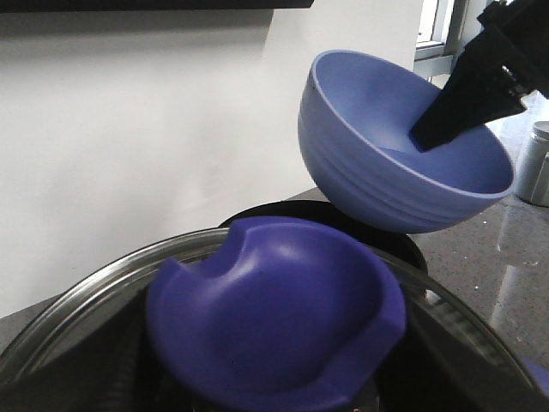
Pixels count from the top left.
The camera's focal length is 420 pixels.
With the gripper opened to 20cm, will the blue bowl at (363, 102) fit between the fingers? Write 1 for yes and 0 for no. 1
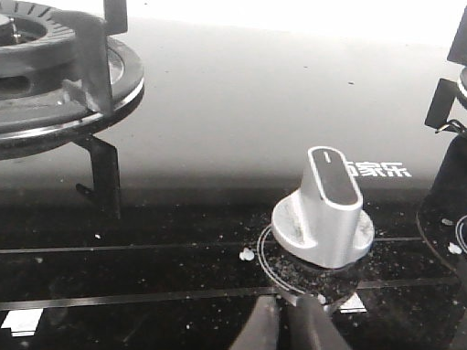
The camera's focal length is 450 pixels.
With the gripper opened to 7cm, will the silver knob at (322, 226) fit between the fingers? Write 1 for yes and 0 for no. 1
